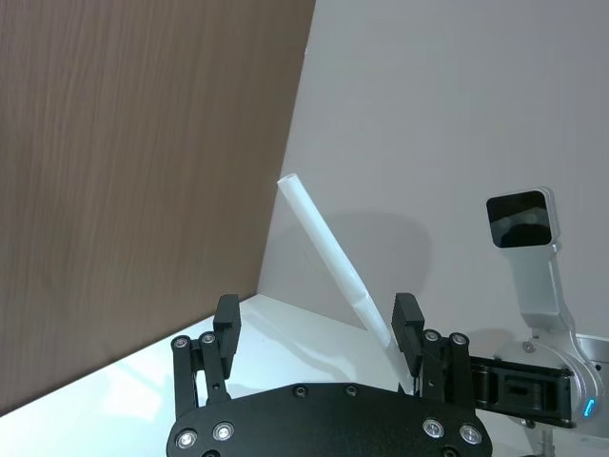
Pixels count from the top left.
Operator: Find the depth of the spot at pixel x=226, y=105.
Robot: around 536 millimetres
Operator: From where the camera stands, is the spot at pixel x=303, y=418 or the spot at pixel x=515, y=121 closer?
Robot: the spot at pixel x=303, y=418
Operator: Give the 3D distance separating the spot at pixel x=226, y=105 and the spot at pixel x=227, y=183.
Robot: around 120 millimetres
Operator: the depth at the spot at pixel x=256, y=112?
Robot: around 618 millimetres
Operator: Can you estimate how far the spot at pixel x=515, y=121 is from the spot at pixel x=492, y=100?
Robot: around 52 millimetres
